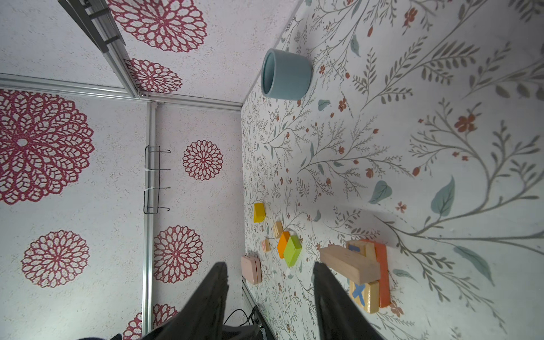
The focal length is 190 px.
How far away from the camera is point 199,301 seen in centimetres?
6.7

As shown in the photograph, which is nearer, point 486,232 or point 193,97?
point 486,232

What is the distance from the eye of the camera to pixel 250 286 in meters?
0.725

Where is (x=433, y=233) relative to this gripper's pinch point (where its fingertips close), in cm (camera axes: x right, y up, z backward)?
(14.8, -0.7, -7.6)

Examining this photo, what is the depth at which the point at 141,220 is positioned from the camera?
0.737m

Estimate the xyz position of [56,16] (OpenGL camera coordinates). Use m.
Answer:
(-0.488, 0.318, -0.431)

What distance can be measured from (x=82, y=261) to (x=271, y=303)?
26.52 inches

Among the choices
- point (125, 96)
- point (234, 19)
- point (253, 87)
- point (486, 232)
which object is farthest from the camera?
point (125, 96)

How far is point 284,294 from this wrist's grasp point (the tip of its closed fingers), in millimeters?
437

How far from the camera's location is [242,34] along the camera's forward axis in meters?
0.516

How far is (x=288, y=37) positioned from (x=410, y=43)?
0.302 metres

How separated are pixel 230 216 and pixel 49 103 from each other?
757 mm

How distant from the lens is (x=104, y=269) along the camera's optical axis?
0.681m

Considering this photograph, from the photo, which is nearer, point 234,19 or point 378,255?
point 378,255

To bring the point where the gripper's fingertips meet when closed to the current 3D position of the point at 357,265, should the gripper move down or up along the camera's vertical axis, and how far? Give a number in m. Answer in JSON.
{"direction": "down", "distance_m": 0.039}

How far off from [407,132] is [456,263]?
0.113 metres

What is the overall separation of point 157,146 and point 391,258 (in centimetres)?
83.5

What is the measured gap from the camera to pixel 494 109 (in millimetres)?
136

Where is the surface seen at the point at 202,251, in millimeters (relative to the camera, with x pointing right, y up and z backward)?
(-290, -343, -807)

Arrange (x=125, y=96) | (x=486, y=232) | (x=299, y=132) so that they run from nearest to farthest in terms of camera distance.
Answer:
(x=486, y=232), (x=299, y=132), (x=125, y=96)

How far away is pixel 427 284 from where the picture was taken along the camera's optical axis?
17.5cm

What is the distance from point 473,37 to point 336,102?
0.497ft

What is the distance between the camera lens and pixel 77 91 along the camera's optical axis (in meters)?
0.684

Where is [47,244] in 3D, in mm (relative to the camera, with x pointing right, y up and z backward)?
(-743, -247, -632)

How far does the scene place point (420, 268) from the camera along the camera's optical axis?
0.592ft

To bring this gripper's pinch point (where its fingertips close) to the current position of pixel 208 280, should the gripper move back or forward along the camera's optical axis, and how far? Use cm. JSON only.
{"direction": "back", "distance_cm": 1.7}

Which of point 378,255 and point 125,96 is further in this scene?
point 125,96
